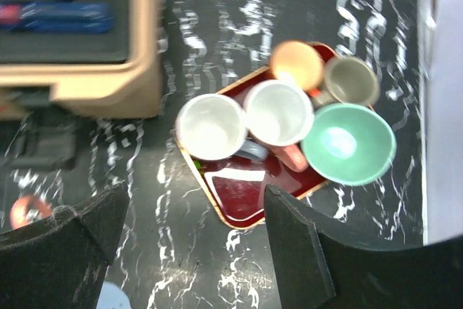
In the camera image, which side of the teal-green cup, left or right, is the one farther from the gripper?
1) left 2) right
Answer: 2) right
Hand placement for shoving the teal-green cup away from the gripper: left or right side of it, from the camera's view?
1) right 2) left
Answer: 2) left
